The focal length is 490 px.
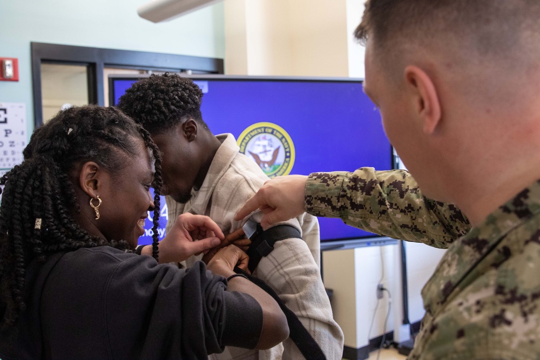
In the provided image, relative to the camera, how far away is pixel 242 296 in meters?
1.01

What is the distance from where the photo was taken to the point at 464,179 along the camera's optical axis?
641 millimetres

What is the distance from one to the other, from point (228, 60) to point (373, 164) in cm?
198

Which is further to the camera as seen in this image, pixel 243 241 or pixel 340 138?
pixel 340 138

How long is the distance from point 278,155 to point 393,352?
2.28 meters

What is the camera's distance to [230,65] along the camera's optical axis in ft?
13.8

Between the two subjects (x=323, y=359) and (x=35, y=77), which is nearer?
(x=323, y=359)

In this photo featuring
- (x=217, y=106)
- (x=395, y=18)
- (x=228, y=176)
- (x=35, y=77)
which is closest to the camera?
(x=395, y=18)

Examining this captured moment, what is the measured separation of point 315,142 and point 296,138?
11 cm

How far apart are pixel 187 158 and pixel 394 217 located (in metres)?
0.64

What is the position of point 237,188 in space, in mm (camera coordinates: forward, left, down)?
(1356, 89, 24)

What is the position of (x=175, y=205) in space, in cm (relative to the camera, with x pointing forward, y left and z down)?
(158, 31, 8)

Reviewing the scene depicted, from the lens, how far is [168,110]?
4.73 ft

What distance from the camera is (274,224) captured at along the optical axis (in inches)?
50.4

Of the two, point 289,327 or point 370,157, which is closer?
point 289,327

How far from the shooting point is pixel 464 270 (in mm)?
564

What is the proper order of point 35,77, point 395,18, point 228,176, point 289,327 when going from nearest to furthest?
point 395,18
point 289,327
point 228,176
point 35,77

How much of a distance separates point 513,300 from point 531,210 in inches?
4.3

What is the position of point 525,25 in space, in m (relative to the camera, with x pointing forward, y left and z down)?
(0.60, -0.31, -0.19)

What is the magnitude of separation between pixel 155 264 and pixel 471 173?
0.65 m

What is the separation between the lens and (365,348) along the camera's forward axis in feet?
12.8

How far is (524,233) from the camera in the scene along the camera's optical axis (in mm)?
527

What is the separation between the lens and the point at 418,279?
4.29 m
